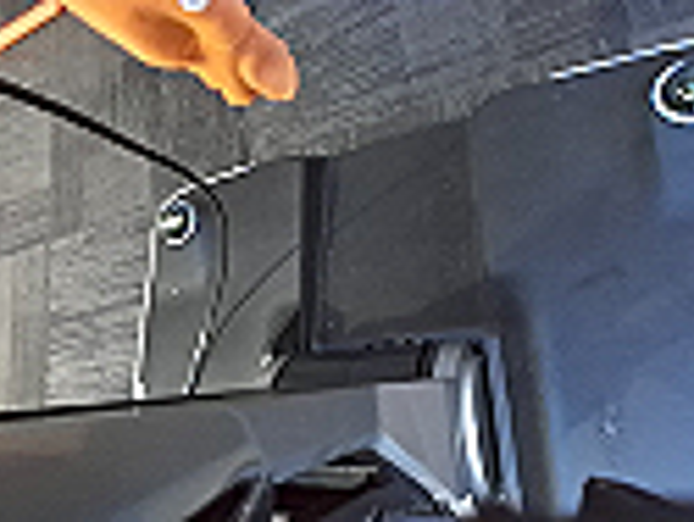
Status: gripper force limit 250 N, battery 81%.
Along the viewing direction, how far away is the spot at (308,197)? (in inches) 21.9 inches
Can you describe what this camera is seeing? The blurry view looks down past dark, angular equipment at a smooth dark panel with round shiny fittings near its corners. Behind it is a grey textured floor, and an orange object pokes in at the top left. A thin black cable-like line curves across the left side.
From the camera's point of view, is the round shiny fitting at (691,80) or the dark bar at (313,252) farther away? The dark bar
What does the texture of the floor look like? It has fine, uneven streaks in lighter and darker grey, arranged in blocky patches.
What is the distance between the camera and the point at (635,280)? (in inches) 14.7 inches
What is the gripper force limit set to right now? 250 N
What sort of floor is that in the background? Grey, carpet-like flooring
